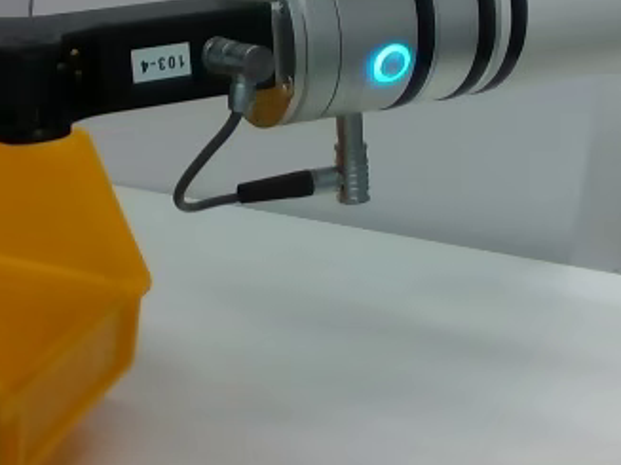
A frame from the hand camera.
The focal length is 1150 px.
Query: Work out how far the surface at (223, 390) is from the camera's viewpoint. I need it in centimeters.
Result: 53.5
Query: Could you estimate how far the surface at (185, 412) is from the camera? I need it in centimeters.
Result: 50.9
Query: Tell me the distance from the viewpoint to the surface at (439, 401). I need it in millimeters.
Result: 555
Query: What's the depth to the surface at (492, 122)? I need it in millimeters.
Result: 791
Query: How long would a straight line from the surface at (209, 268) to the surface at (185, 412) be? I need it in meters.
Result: 0.193
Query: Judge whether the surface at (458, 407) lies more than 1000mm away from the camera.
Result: nope
